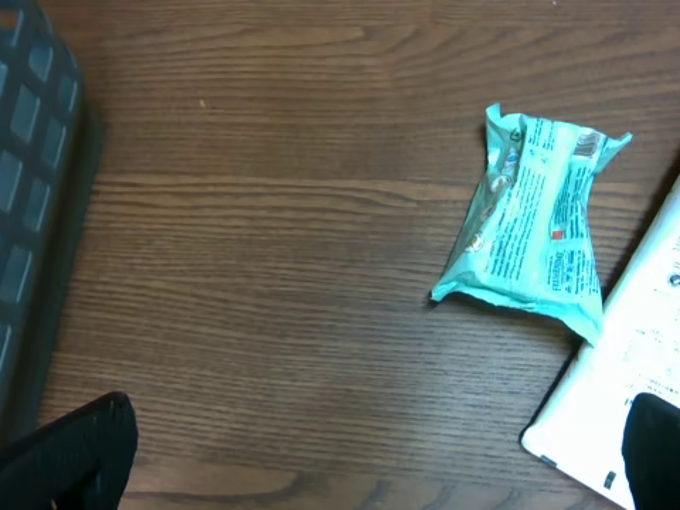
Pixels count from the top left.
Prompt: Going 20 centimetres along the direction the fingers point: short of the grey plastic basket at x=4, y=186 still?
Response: Nope.

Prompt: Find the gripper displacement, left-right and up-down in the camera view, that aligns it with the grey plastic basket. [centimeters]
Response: 16.2 centimetres to the left; 1.2 centimetres up.

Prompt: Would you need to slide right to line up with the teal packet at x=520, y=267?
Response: Yep.

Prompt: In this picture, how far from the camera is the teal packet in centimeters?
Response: 21.8 centimetres.

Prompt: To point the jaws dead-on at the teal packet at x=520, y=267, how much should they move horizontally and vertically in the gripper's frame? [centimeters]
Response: 7.0 centimetres to the right; 2.8 centimetres down.

